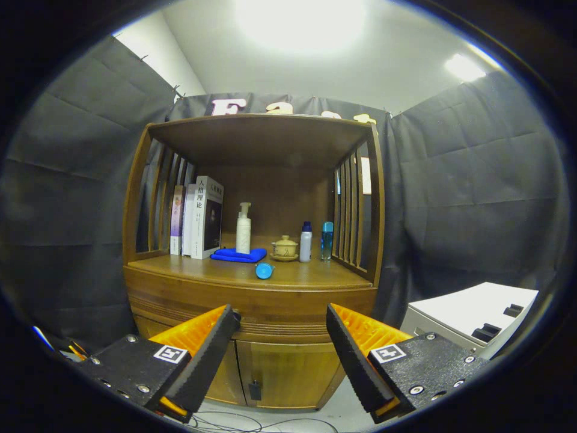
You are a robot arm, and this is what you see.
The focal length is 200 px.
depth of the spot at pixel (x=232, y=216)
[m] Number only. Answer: 0.697
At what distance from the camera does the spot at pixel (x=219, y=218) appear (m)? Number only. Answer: 0.652
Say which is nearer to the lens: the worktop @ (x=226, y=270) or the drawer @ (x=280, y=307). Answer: drawer
